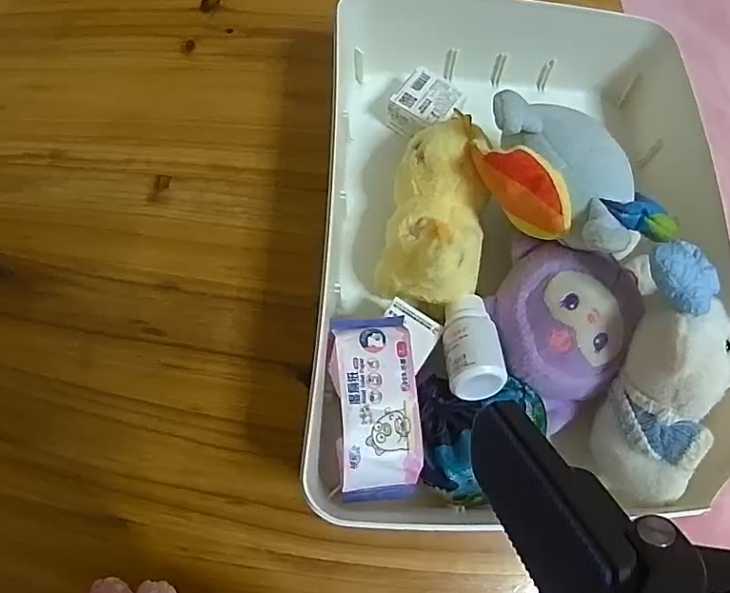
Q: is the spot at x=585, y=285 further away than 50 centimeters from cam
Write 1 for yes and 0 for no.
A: 0
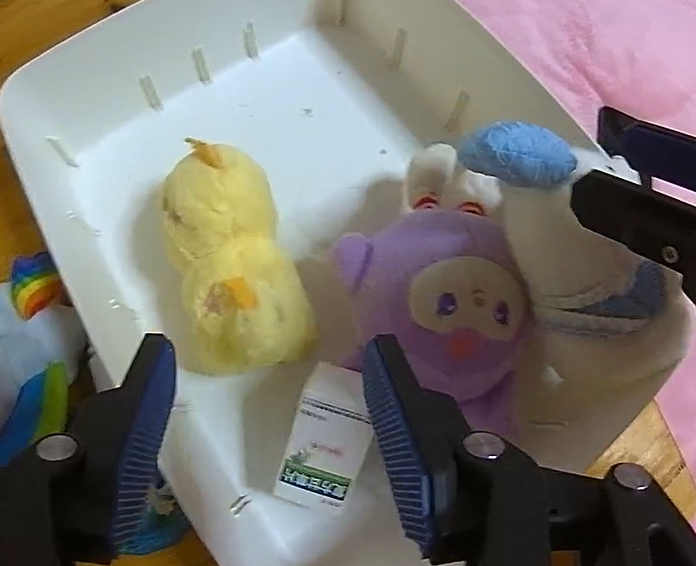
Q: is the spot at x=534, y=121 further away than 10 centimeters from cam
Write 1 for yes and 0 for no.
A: 1
